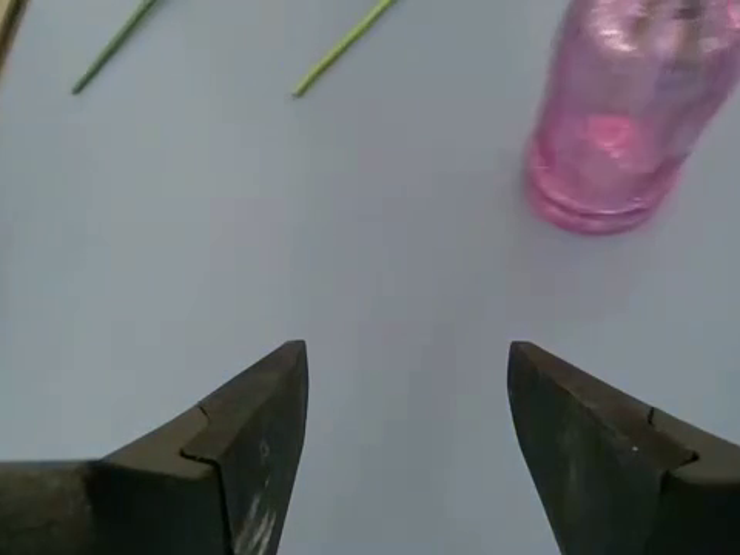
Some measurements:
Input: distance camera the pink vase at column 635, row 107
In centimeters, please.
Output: 15.9 centimeters
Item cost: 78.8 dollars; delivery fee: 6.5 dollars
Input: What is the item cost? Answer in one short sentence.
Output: The item cost is 78.8 dollars.
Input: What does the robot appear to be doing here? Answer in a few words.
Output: Putting stems in a vase
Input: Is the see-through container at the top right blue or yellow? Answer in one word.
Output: Pink
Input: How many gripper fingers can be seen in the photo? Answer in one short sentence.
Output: There are two gripper fingers in view.
